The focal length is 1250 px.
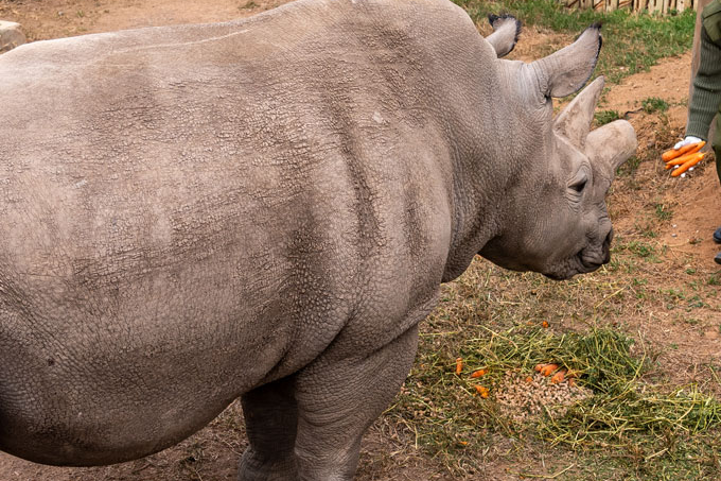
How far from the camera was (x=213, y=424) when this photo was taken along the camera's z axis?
5957 mm

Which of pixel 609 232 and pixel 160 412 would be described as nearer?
pixel 160 412

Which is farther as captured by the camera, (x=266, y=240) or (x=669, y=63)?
(x=669, y=63)

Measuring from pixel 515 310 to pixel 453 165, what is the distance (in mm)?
2343

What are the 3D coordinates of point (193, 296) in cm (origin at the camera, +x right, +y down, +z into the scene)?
(-51, 17, 383)

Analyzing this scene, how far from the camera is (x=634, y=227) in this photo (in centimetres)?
786

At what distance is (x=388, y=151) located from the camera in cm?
426

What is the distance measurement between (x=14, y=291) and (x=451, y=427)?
106 inches

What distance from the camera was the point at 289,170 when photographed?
4.03 meters

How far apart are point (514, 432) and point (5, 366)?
2745mm

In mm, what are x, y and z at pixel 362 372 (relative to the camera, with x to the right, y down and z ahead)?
(6, 469, 4486)

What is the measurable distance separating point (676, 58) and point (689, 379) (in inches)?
177

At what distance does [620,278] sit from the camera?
7200 mm

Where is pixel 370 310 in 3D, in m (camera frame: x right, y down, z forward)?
(0.03, 0.24, 4.26)

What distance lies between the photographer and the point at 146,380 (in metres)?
3.87

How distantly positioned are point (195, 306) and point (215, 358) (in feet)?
0.74

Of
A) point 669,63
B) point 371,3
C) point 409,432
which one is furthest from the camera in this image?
point 669,63

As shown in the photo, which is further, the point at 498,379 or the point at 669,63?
the point at 669,63

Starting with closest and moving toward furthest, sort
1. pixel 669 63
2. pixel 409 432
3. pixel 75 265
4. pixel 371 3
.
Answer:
1. pixel 75 265
2. pixel 371 3
3. pixel 409 432
4. pixel 669 63

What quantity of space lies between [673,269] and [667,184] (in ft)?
3.57

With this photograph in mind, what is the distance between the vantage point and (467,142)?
4577mm

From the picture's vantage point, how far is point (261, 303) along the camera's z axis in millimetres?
4006

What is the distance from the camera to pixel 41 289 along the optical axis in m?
3.58
